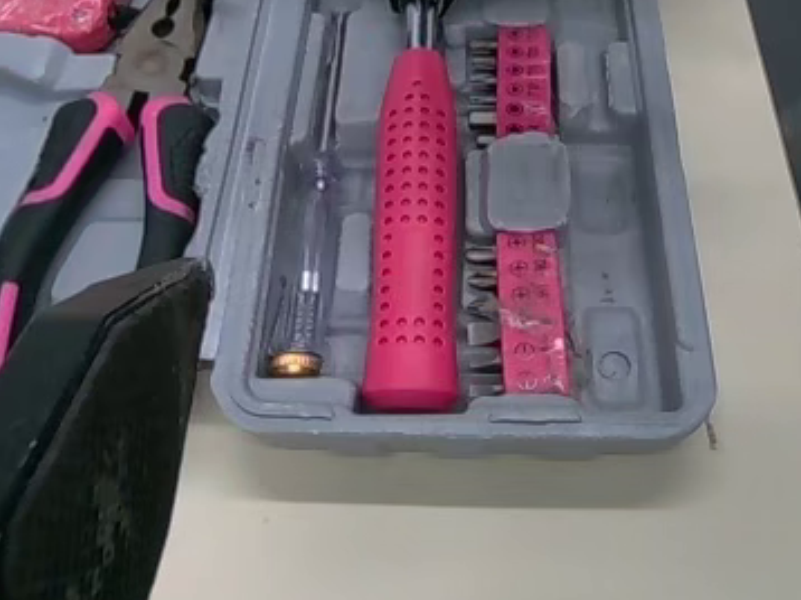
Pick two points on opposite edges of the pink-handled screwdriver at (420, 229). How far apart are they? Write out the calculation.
True size ≈ 2.2 cm
Endpoints: (374, 229), (457, 229)
Size in pixels = 457 − 374 = 83 px
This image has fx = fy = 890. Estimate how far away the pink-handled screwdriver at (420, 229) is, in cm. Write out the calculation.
Depth = focal length × true size / size in pixels = 890 × 2.2 / 83 = 23.6 cm
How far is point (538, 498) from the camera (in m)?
0.211
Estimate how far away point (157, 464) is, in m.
0.082
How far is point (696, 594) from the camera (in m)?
0.197
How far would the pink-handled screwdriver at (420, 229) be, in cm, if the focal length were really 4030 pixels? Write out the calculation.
Depth = focal length × true size / size in pixels = 4030 × 2.2 / 83 = 106.8 cm
